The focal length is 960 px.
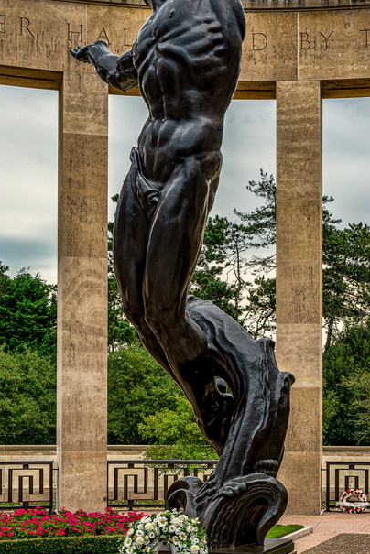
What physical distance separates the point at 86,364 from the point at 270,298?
22.6 metres

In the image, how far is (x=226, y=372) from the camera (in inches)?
337

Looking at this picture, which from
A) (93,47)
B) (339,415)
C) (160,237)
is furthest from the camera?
(339,415)

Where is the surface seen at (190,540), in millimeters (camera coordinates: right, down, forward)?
(48, 1923, 7157)

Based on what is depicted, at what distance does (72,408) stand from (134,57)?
33.3ft

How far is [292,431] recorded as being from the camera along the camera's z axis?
17850 mm

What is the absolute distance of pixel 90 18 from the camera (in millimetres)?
18114

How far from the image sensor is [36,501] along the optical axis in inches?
751

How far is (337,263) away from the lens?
134ft

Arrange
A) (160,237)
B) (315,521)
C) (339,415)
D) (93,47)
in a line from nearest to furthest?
(160,237) < (93,47) < (315,521) < (339,415)

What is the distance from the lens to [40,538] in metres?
12.9

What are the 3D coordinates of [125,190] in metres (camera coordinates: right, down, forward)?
(-0.51, -0.73, 8.15)

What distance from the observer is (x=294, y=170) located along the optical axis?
59.3 feet

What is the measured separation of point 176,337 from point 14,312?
35.3 metres

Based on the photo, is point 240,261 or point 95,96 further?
point 240,261

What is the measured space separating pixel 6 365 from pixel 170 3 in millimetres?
28040

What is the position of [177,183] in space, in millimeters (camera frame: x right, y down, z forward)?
(-64, -759, 7760)

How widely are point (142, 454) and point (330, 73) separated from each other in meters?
12.7

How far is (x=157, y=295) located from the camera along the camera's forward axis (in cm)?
785

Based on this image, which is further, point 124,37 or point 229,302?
point 229,302

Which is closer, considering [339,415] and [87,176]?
[87,176]

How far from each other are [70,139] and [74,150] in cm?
21

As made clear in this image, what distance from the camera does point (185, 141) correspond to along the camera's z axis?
7.81m
